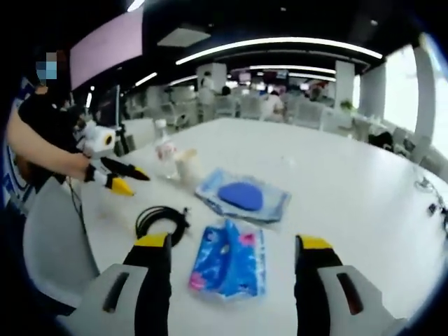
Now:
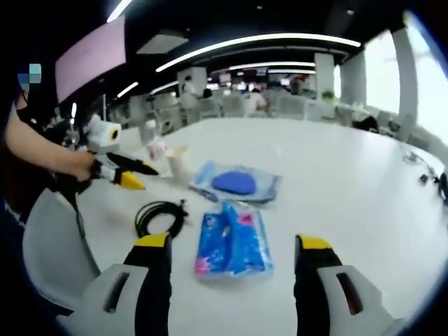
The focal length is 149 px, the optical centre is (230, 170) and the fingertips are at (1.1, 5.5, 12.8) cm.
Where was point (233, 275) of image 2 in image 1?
[225, 297]
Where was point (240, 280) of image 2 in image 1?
[233, 302]
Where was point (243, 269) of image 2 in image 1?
[236, 292]
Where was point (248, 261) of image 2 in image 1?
[243, 283]
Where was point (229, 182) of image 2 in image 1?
[236, 194]
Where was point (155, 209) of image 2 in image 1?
[156, 213]
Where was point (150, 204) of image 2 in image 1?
[152, 208]
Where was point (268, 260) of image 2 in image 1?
[262, 285]
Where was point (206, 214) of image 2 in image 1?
[208, 227]
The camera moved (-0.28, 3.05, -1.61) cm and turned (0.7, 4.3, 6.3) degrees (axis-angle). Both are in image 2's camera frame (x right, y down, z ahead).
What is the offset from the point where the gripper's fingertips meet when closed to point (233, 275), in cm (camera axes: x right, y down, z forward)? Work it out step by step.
In image 1: (225, 297)
Lens distortion: too large to triangulate
Depth by eye ≈ 14.1 cm
Right of the camera ≈ 0.3 cm
Down from the camera ≈ 12.1 cm
From the fingertips = (right, down, depth) - fingertips = (0.3, 12.1, 14.1) - (1.1, 5.5, 12.8) = (-0.8, 6.6, 1.3) cm
If I closed now, would that point be between the fingertips? no
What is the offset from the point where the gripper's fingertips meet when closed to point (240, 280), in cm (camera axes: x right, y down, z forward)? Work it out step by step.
In image 1: (233, 302)
Lens distortion: too large to triangulate
Depth by eye ≈ 16.1 cm
Right of the camera ≈ 1.3 cm
Down from the camera ≈ 14.9 cm
From the fingertips = (right, down, depth) - fingertips = (1.3, 14.9, 16.1) - (1.1, 5.5, 12.8) = (0.2, 9.4, 3.3) cm
If I closed now, would that point be between the fingertips? no
